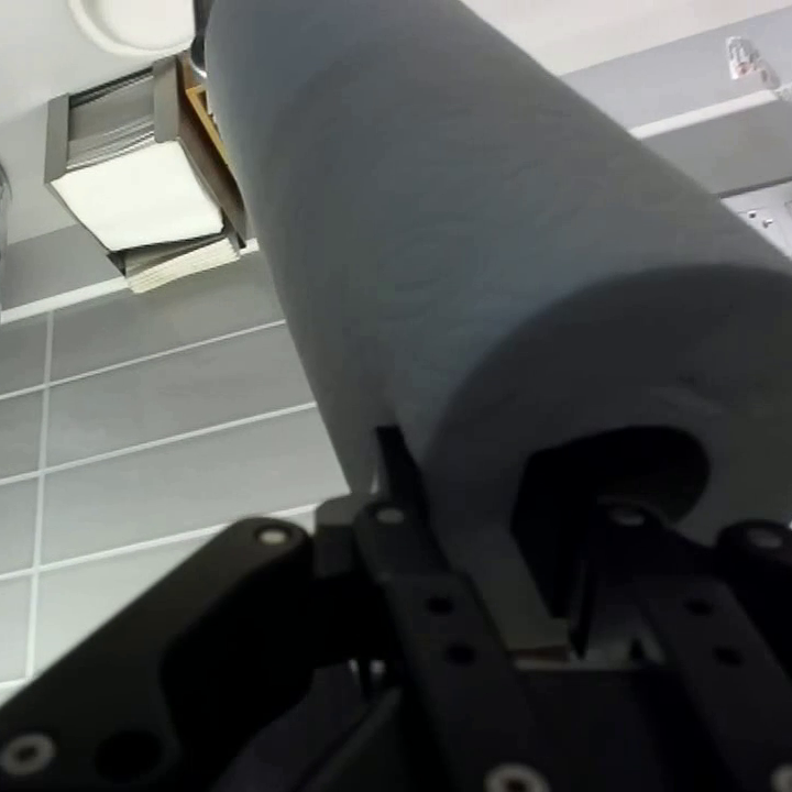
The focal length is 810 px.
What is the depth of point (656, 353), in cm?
13.7
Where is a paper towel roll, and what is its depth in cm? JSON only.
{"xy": [539, 300], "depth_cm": 13.0}
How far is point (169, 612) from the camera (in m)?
0.10
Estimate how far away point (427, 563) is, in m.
0.11
